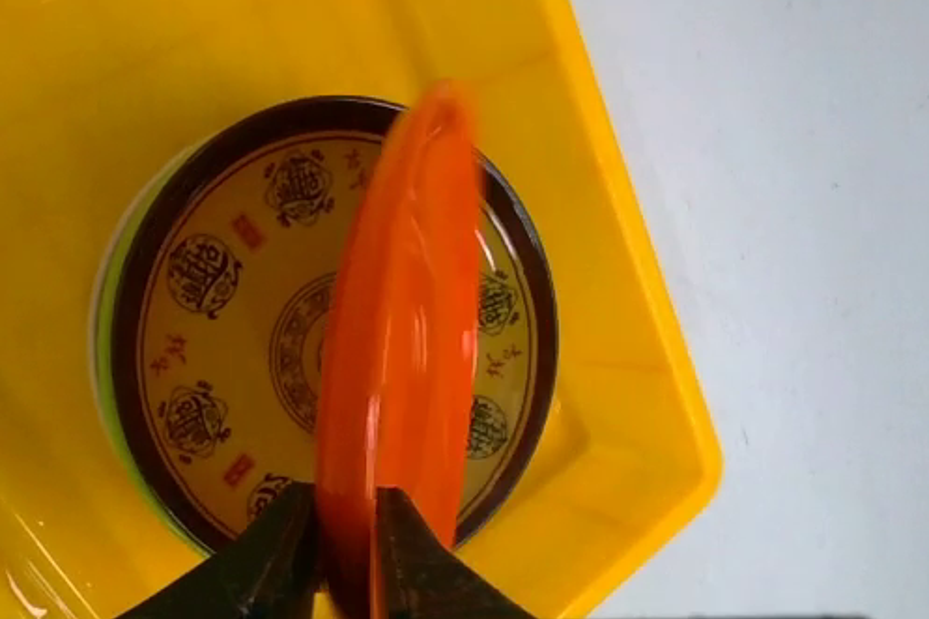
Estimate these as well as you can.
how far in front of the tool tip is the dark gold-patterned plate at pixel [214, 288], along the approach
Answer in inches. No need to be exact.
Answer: 3
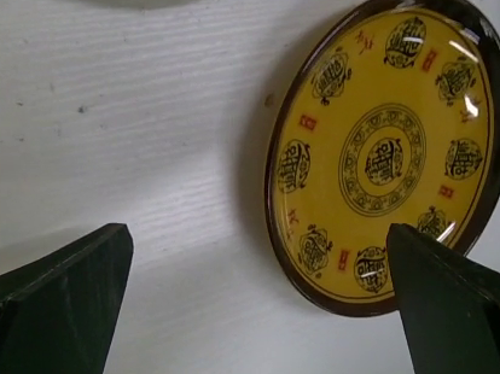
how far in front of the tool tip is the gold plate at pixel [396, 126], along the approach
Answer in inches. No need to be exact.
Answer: 3
